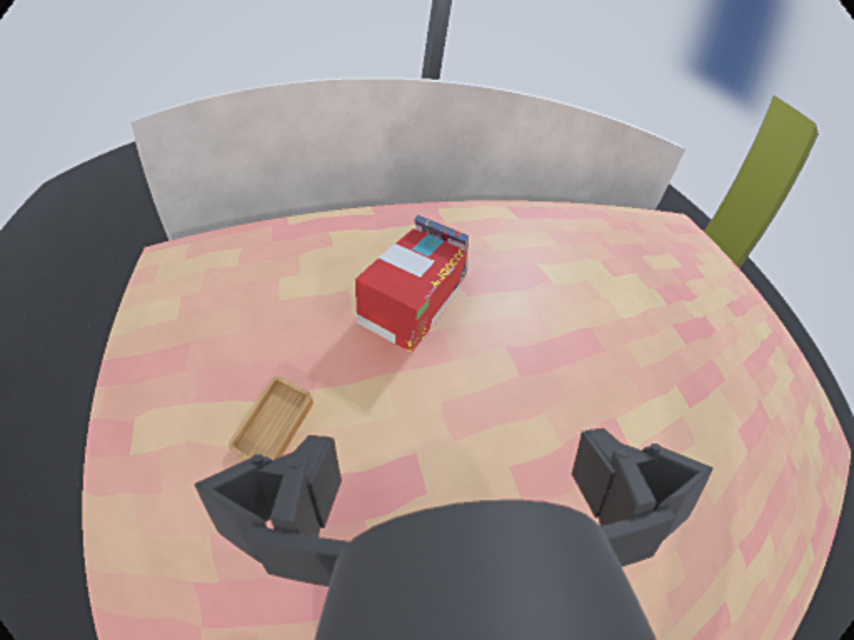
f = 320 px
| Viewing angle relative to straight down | 41 deg |
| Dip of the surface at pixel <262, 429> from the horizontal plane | 1 deg |
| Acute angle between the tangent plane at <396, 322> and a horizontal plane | 90 deg |
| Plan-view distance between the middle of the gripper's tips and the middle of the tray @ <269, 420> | 12.5 centimeters |
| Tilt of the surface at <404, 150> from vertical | 0 deg |
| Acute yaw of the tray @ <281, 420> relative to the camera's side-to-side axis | 70 deg |
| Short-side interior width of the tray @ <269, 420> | 3.0 centimeters |
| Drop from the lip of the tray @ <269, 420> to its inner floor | 0.8 centimeters |
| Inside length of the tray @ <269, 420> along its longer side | 6.3 centimeters |
